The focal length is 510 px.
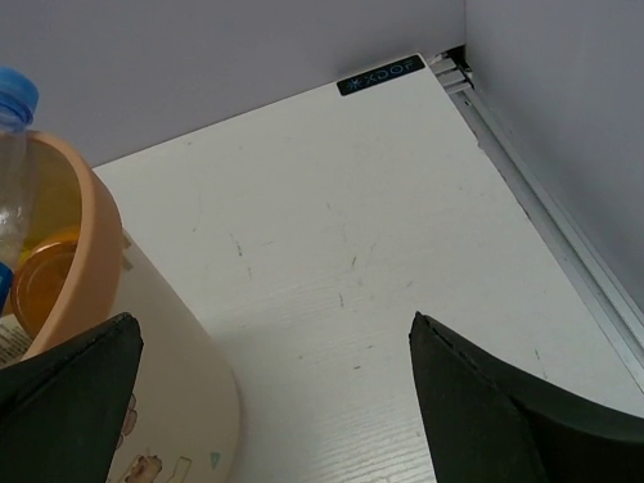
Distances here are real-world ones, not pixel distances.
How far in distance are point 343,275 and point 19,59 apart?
17.55 inches

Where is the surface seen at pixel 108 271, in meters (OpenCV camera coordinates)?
(-0.100, 0.014, 0.229)

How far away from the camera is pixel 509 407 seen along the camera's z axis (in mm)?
82

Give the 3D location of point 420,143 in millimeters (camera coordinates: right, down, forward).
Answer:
(108, -107, 564)

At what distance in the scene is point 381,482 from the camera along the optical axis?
36.0 cm

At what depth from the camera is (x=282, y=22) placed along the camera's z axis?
60.1cm

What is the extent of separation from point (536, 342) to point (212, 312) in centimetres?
29.0

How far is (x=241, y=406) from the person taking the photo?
42.1cm

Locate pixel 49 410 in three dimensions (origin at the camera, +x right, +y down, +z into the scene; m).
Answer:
(-0.051, 0.032, 0.090)

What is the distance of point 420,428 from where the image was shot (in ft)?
1.238

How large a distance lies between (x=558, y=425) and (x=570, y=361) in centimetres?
35.5

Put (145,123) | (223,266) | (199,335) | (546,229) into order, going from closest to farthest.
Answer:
1. (199,335)
2. (546,229)
3. (223,266)
4. (145,123)

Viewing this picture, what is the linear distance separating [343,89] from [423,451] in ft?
1.490

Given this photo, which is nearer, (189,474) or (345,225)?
(189,474)

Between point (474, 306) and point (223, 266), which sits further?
point (223, 266)

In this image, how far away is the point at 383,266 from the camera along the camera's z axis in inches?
18.73

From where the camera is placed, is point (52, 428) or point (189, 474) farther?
point (189, 474)

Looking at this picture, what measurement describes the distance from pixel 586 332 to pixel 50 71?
61.8 cm

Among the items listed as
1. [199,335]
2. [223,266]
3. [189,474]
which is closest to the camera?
[189,474]

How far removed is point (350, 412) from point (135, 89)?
469 mm

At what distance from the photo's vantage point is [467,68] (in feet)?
2.198

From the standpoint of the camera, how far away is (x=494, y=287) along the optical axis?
437 mm

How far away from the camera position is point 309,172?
1.890 ft
